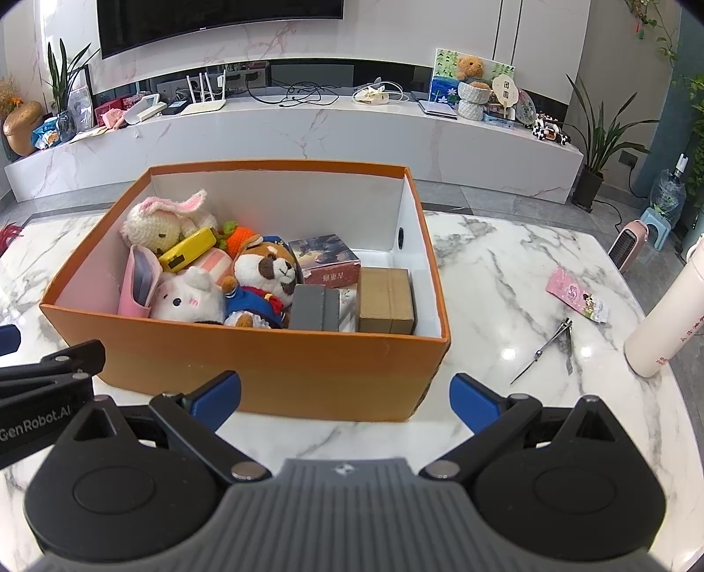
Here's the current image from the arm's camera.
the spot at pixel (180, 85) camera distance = 4.0 ft
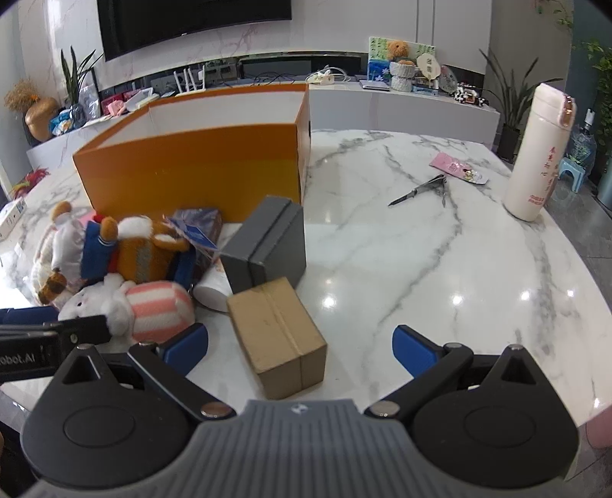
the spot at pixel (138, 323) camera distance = 0.6 ft
